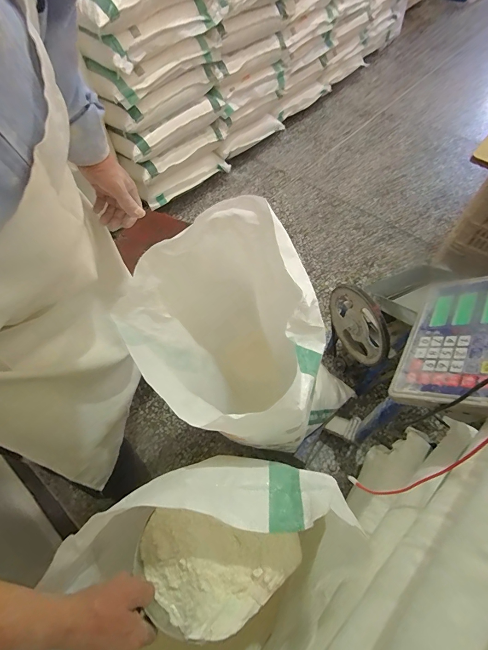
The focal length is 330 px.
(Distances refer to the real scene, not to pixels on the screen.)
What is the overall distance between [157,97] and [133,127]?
0.457 feet

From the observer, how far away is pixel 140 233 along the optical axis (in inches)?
45.20

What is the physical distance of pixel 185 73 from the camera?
1200 millimetres

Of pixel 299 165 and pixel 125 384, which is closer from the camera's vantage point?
pixel 125 384

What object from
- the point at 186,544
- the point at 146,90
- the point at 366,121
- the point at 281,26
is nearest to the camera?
the point at 186,544

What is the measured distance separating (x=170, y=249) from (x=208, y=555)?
1.457ft

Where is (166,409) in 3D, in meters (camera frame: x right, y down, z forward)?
(-0.262, 0.287, 1.121)

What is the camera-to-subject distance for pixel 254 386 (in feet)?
2.79

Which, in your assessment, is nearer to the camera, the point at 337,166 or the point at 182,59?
the point at 182,59

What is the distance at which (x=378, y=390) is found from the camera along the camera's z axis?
1137 mm

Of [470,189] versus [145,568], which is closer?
[145,568]

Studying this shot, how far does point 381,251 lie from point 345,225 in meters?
0.21

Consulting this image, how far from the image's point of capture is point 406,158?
1.76m

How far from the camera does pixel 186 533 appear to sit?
43.3cm

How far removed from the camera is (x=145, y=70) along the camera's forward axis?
1.09 meters

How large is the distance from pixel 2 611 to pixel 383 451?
742 millimetres

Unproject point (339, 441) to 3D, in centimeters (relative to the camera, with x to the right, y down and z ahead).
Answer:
(29.7, 35.9, 102.5)

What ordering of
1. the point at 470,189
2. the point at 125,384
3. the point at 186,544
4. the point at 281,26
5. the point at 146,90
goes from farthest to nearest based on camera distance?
1. the point at 470,189
2. the point at 281,26
3. the point at 146,90
4. the point at 125,384
5. the point at 186,544

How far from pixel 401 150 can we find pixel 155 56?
1337 mm

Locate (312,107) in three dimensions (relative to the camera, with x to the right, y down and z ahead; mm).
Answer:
(417, -1318, 2009)

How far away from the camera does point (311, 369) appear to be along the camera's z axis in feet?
1.57

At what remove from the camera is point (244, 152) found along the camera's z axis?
1.83 meters

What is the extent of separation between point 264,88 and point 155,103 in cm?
61.5
